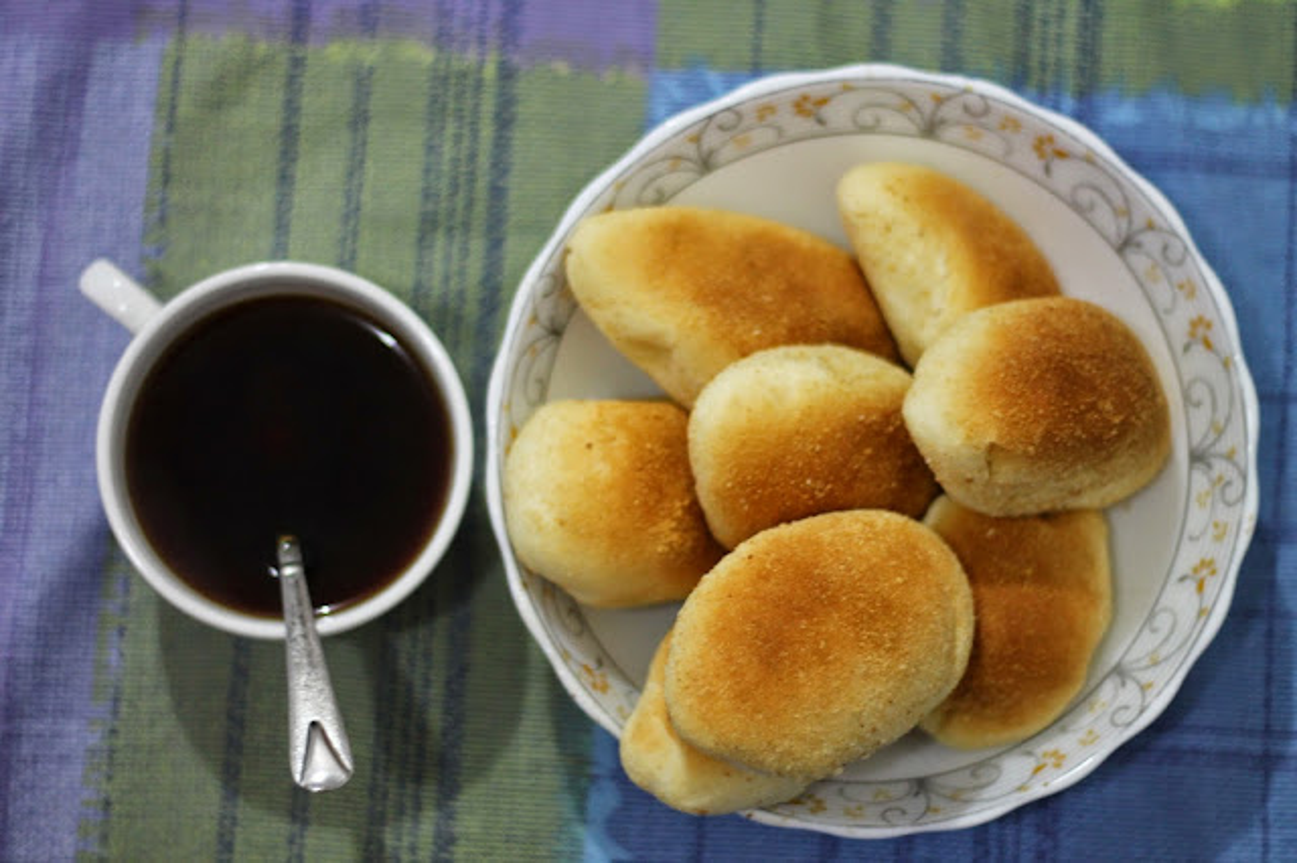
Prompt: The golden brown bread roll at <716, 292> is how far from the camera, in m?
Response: 0.479 m

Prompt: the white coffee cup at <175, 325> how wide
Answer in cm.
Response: 9.3 cm

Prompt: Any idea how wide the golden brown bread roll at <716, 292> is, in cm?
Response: 4.9 cm

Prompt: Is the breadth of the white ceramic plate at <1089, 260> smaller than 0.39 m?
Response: Yes

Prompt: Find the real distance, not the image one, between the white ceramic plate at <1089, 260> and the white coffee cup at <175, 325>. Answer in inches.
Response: 9.2 in

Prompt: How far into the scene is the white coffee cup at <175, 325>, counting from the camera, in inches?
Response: 19.1 in

